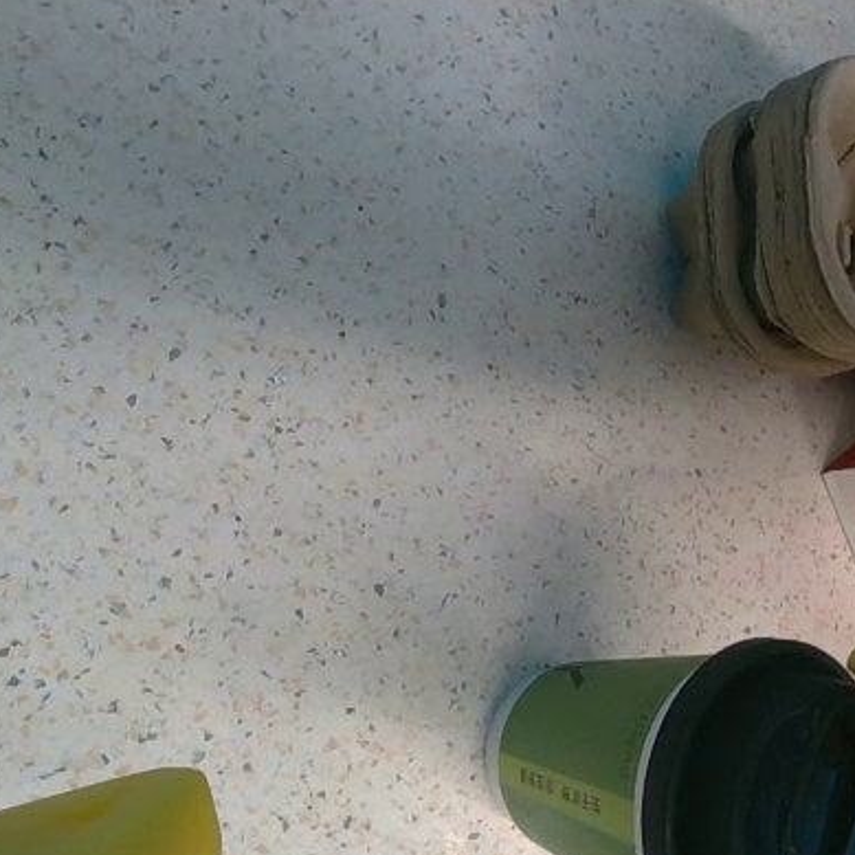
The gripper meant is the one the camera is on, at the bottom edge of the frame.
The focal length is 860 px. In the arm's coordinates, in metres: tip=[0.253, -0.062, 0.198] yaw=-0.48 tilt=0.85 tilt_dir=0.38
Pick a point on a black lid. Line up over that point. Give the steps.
Black lid: at (770, 851)
Spot straight below the gripper: (173, 688)
Gap right in the picture ≈ 0.109 m
Gap up in the picture ≈ -0.034 m
Picture right, in the arm's axes = (cos(yaw), sin(yaw)) = (cos(-0.48), sin(-0.48)) = (0.887, -0.462)
Picture up, in the arm's axes = (-sin(yaw), cos(yaw)) = (0.462, 0.887)
Move = gap right · picture right + gap up · picture up = 0.109 · (0.887, -0.462) + (-0.034) · (0.462, 0.887) = (0.081, -0.081) m
Target = tip + move = (0.253, -0.062) + (0.081, -0.081) = (0.334, -0.143) m
Length of the move = √(0.081² + (-0.081)²) = 0.115 m
Already lined up (within 0.02 m)? 0.115 ≥ 0.02, so no
